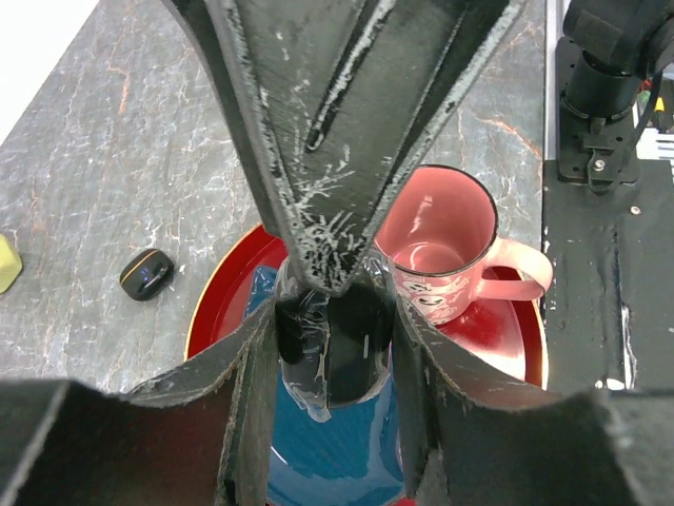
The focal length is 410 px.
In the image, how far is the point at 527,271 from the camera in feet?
0.839

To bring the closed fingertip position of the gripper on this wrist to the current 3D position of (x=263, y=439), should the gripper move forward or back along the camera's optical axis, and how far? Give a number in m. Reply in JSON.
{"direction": "back", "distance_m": 0.036}

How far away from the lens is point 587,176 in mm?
393

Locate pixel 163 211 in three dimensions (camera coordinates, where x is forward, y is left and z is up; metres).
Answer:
(0.471, 0.206, 0.049)

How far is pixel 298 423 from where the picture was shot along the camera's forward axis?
31.8 centimetres

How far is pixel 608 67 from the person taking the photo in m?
0.367

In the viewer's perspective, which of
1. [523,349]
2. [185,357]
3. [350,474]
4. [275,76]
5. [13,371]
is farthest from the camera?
[13,371]

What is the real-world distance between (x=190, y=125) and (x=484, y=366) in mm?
526

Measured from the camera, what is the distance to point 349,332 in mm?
129

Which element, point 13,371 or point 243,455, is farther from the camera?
point 13,371

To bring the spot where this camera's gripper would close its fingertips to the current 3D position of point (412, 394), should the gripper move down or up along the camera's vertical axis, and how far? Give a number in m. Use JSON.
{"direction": "down", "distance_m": 0.018}

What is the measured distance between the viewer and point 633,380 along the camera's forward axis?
317 mm

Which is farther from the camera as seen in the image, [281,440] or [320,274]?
[281,440]

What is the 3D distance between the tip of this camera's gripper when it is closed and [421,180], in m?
0.176

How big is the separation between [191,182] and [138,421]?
0.476 meters

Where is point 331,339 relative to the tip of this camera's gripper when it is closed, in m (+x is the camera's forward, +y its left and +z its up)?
(-0.020, 0.002, -0.008)

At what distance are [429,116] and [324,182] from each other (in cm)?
2.7

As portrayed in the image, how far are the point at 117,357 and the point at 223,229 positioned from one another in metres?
0.165

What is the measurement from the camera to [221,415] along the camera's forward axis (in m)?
0.073

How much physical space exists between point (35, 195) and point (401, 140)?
587 millimetres

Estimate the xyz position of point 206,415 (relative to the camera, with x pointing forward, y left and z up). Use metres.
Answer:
(0.065, 0.022, -0.026)

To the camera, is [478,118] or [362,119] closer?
[362,119]

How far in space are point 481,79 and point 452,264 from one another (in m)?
0.246

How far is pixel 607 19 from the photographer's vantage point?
12.64 inches

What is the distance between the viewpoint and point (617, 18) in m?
0.316

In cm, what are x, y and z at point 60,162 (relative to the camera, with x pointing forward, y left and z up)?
(53.5, 37.1, 12.0)

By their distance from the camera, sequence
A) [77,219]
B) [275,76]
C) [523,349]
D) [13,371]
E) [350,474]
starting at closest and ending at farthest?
[275,76] < [350,474] < [523,349] < [13,371] < [77,219]
